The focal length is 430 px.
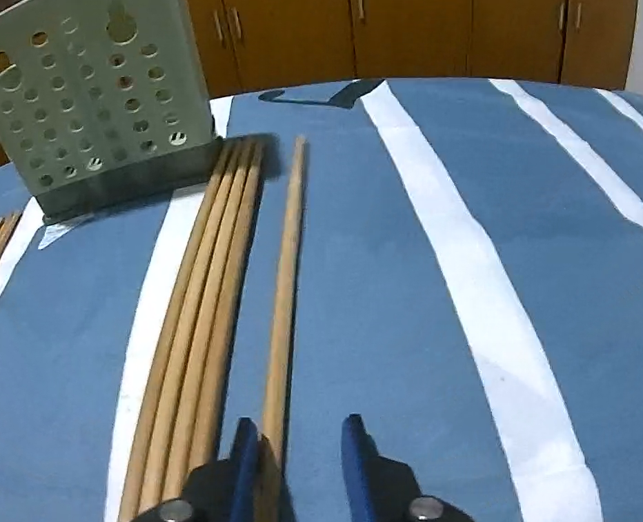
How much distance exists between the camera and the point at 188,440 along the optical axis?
123 mm

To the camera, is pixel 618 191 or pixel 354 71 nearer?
pixel 618 191

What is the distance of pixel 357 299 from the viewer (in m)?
0.17

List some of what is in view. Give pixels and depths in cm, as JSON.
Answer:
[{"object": "lone chopstick", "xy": [286, 292], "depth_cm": 17.0}, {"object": "green holder", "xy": [90, 85], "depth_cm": 19.1}]

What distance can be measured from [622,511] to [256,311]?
0.515 ft

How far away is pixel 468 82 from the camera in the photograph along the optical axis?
1.156 ft

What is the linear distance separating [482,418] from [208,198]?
0.17m

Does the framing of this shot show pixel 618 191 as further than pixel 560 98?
No

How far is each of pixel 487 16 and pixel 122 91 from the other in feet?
4.68

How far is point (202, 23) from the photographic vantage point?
1150 millimetres

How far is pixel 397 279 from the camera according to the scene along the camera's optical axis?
17.5cm

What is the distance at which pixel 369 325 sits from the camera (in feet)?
0.52

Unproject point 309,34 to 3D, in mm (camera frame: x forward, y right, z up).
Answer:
(1229, -29, 735)

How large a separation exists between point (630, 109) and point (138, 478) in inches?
19.45

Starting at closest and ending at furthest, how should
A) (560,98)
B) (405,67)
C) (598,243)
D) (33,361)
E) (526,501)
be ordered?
1. (526,501)
2. (33,361)
3. (598,243)
4. (560,98)
5. (405,67)

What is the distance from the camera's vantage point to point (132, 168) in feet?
0.77

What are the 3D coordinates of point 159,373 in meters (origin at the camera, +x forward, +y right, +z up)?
(0.144, -0.060, -0.040)

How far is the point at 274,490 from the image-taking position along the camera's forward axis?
0.11 m
